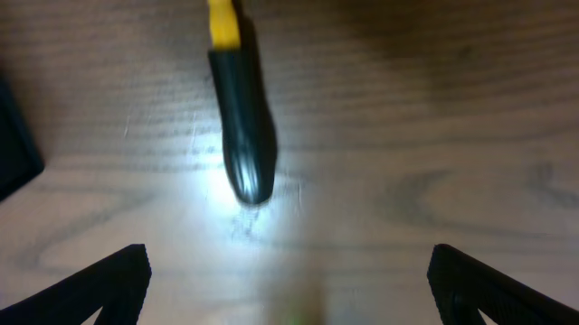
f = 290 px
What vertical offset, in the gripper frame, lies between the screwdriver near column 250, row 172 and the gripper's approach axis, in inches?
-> 0.4 in up
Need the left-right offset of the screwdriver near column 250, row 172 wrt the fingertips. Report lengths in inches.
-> 0.7 in to the left
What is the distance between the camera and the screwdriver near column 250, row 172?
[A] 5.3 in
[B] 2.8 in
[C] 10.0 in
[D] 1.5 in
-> [A] 5.3 in
